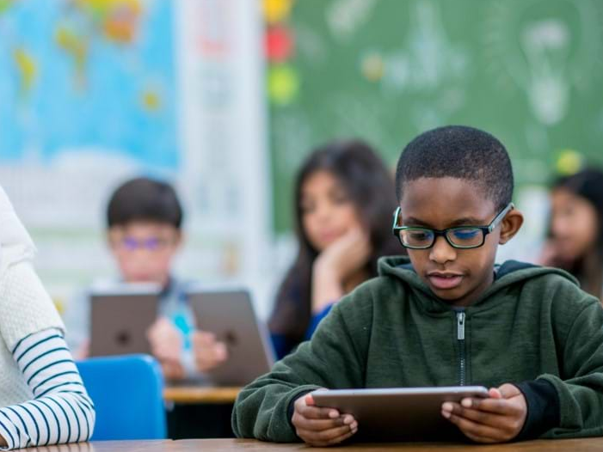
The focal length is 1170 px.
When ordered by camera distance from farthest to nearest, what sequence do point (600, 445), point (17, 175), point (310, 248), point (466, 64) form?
point (466, 64), point (17, 175), point (310, 248), point (600, 445)

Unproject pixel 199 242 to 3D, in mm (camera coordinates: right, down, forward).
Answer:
(-471, 78, 5416)

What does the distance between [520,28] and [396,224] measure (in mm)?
3562

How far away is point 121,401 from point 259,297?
11.0ft

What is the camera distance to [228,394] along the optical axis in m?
2.88

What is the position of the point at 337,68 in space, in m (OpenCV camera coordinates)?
(0.17, -0.76, 5.67)

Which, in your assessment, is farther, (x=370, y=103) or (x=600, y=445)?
(x=370, y=103)

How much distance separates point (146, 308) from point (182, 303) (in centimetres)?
54

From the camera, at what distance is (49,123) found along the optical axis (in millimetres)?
4669

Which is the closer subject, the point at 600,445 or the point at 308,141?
the point at 600,445

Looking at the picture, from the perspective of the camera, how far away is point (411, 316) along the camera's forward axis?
1939 millimetres

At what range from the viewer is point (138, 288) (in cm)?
338

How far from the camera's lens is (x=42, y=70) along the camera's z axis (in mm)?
4638

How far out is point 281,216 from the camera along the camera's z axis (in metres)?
5.77

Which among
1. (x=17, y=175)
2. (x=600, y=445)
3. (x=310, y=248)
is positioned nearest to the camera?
(x=600, y=445)

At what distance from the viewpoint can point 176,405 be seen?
10.2 ft

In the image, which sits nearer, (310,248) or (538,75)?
(310,248)

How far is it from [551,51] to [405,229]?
3540 mm

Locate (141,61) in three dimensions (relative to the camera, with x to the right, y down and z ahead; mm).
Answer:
(-700, -722, 5097)

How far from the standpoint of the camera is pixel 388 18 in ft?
18.2

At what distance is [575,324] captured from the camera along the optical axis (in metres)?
1.81

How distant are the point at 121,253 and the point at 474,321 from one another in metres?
2.09

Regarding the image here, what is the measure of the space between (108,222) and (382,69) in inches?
85.3
